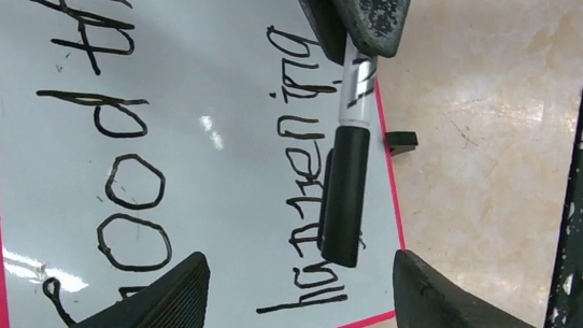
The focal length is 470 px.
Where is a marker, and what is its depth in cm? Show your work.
Location: (345, 165)
Edges: (336, 262), (358, 49)
Size in the image = sqrt((358 - 336)^2 + (262 - 49)^2) = 214 px
Actual size ≈ 6.3 cm
Distance = focal length * actual size / size in the image = 470 * 6.3 / 214 = 13.8 cm
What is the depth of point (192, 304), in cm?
12.4
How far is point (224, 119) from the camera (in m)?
0.315
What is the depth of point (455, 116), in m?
0.432
